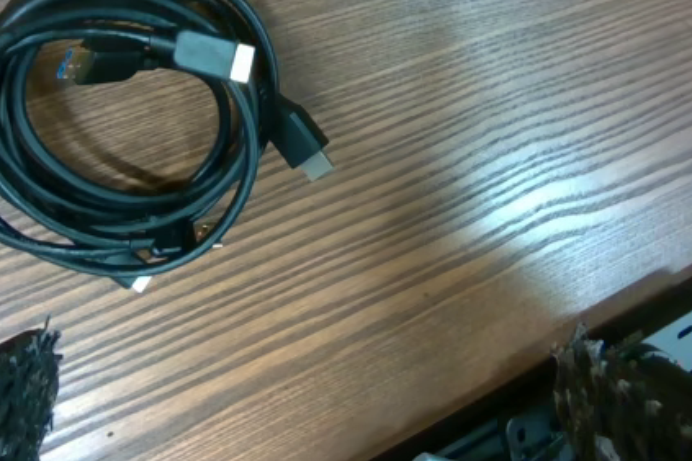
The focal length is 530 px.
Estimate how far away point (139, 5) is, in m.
0.20
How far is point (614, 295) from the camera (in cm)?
37.7
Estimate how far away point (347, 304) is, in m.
0.30
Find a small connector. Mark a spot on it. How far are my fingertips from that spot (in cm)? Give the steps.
Where the fingertips would meet: pixel (310, 365), depth: about 9.5 cm
Small connector: pixel (298, 138), depth: about 23.0 cm
Forward = object depth - fingertip depth = 23.0 - 9.5 = 13.5 cm
Right of the fingertips: about -0.6 cm
Down from the fingertips: about -5.1 cm
Distance = sqrt(forward^2 + right^2 + down^2) = sqrt(13.5^2 + (-0.6)^2 + (-5.1)^2) = 14.4 cm
